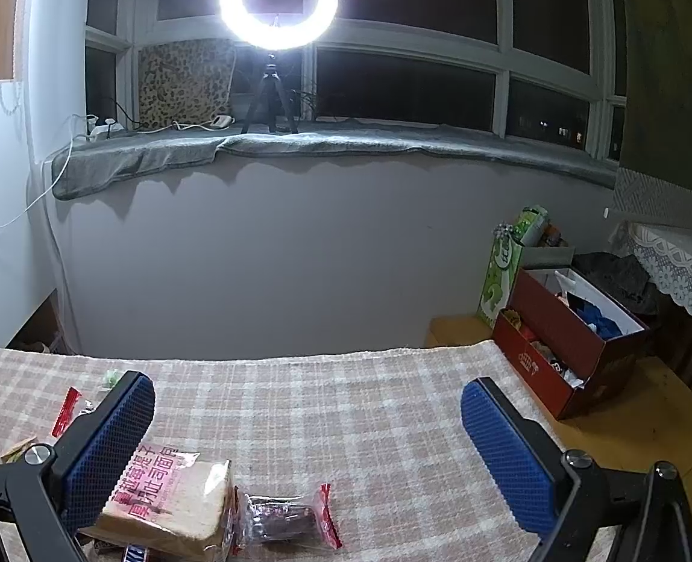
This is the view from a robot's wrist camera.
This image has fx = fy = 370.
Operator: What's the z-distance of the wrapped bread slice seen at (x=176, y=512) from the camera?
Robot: 7.3 in.
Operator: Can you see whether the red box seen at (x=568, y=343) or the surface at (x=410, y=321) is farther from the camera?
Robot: The surface at (x=410, y=321).
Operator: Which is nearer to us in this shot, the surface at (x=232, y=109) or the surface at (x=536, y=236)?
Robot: The surface at (x=536, y=236).
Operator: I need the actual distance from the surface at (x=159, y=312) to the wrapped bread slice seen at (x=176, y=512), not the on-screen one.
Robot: 27.6 in.
